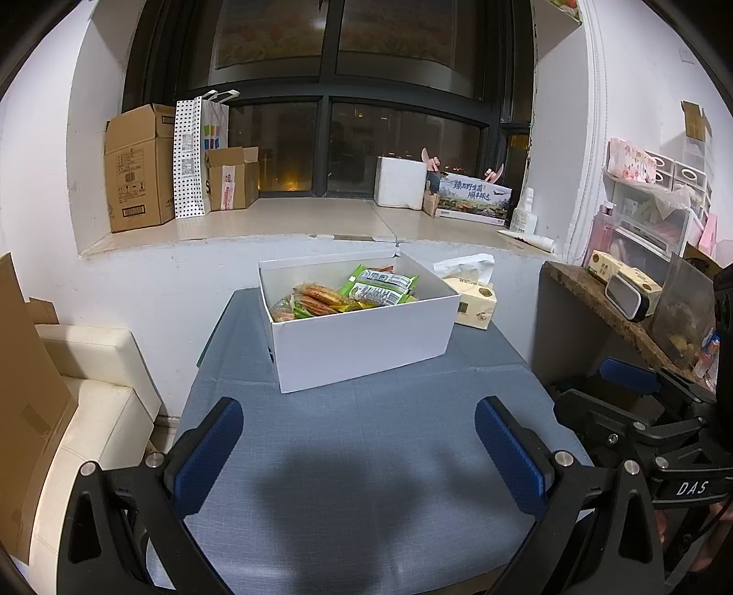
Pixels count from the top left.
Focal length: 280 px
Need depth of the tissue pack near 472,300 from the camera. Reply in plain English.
The tissue pack near 472,300 appears at a camera distance of 52.5cm.
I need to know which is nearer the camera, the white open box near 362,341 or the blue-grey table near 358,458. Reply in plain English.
From the camera's viewpoint, the closer of the white open box near 362,341 and the blue-grey table near 358,458 is the blue-grey table.
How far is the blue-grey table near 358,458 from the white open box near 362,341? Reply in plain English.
The vector from the blue-grey table near 358,458 to the white open box near 362,341 has a length of 15.3cm.
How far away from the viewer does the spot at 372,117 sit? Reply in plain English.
The distance between the lens and the spot at 372,117 is 90.5cm.
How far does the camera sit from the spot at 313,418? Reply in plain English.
The camera sees the spot at 313,418 at a depth of 34.4cm.
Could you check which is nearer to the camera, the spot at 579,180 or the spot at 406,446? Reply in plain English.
Looking at the spot at 579,180 and the spot at 406,446, the camera sits closer to the spot at 406,446.
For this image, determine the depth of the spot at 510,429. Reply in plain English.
In camera coordinates, the spot at 510,429 has a depth of 8.3cm.
